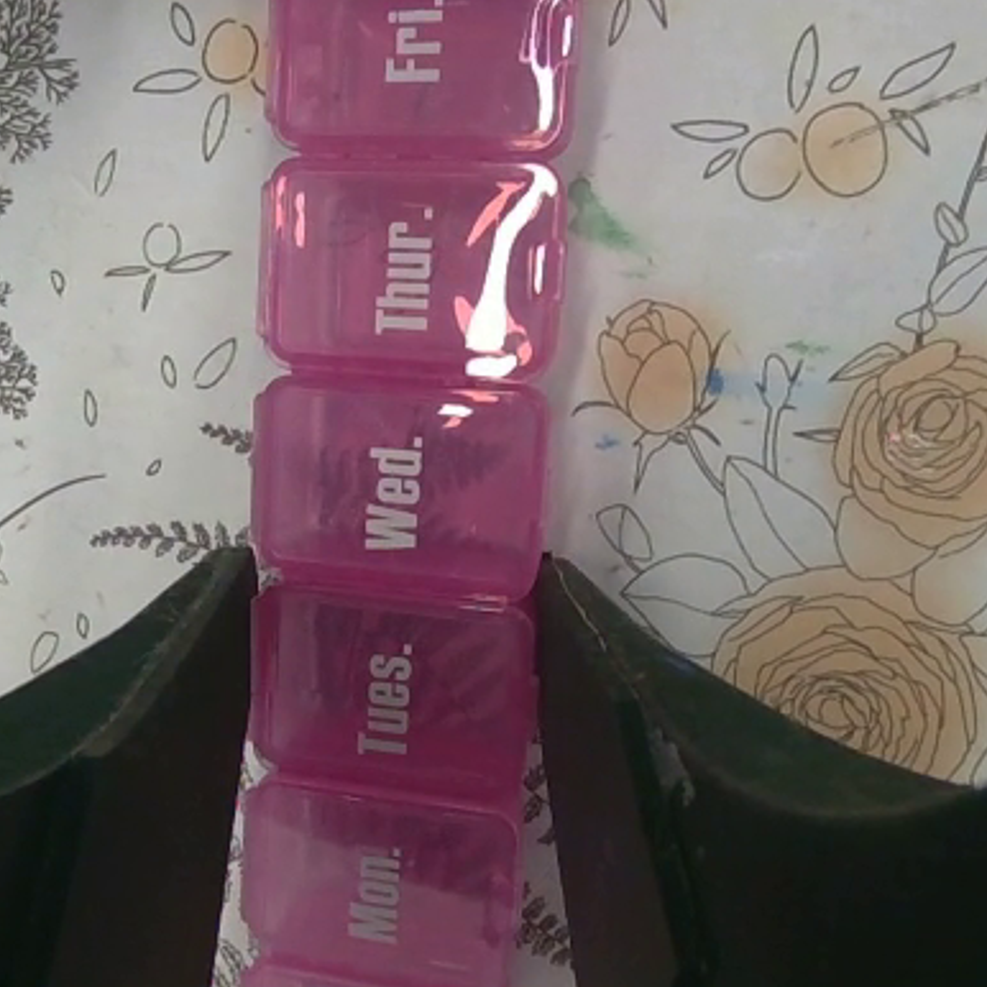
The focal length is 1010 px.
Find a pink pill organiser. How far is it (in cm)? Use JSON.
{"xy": [400, 267], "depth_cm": 12.8}
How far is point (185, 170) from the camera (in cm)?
15.7
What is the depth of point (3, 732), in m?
0.080
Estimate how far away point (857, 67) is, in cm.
13.6
